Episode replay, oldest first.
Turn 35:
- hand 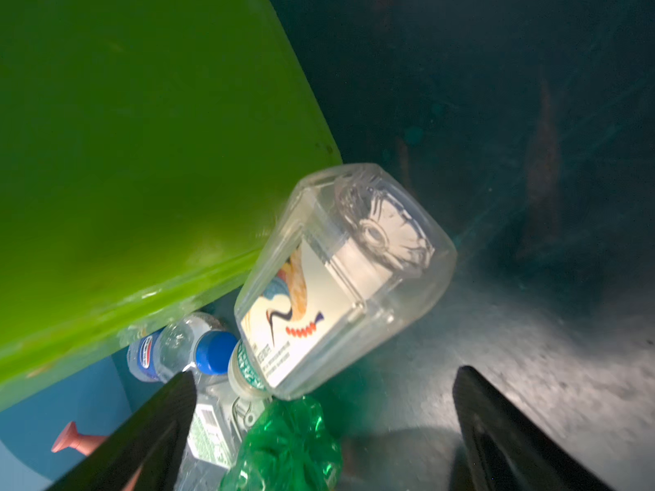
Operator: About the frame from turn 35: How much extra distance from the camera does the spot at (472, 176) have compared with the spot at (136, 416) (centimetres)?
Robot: 4.3
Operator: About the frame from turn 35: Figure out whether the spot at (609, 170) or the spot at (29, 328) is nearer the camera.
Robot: spot at (29, 328)
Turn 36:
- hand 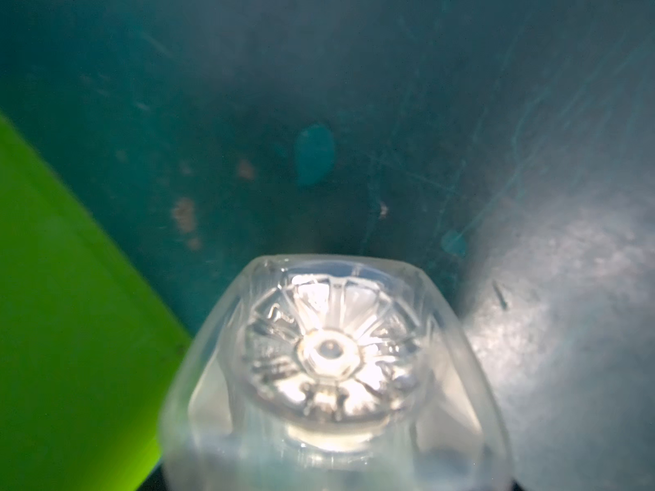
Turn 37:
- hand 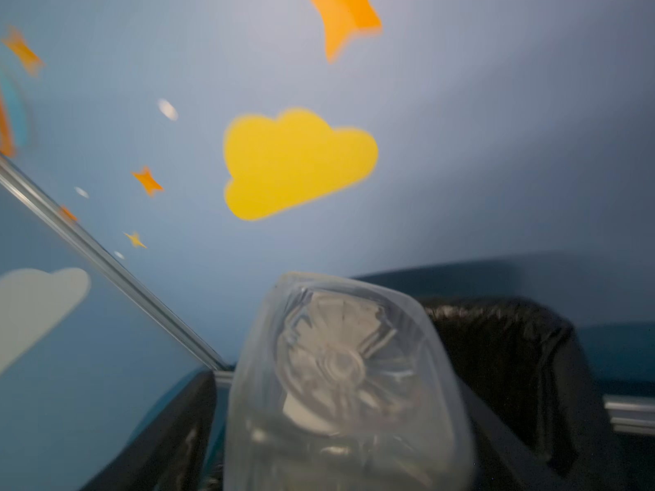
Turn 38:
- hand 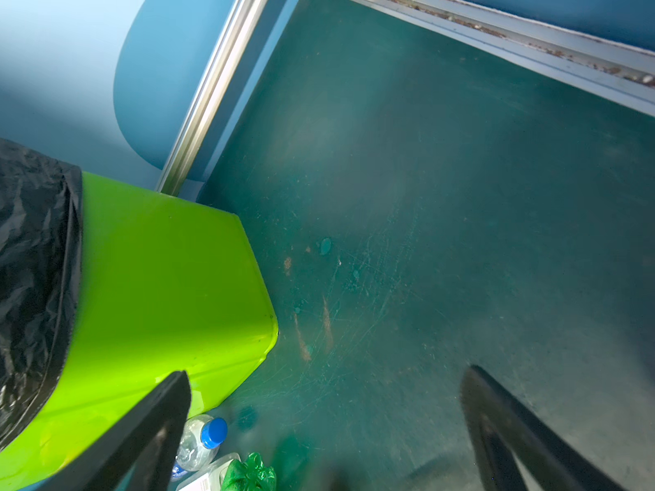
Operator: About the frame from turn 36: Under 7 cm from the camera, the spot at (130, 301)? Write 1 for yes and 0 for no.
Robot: 0
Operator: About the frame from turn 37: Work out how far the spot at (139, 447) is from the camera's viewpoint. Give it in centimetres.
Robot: 6.3
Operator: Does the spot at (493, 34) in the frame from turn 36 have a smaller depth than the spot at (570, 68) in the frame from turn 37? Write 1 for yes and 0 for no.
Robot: 1
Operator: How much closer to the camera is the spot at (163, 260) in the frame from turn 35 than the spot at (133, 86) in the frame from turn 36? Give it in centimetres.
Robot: 2.6
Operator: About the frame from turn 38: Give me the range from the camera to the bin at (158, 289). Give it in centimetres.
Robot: 27.7
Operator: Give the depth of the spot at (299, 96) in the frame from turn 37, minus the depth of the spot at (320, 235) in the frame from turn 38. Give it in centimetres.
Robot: -5.2
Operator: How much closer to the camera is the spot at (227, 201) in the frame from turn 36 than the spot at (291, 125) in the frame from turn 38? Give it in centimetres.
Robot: 28.5
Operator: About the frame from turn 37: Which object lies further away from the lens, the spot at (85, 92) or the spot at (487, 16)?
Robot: spot at (85, 92)
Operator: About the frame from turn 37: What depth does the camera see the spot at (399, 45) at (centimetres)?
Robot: 23.9
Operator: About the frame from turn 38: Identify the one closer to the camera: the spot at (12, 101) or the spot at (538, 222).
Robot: spot at (538, 222)
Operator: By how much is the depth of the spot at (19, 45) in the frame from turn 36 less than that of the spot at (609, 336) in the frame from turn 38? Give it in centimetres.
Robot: 6.4
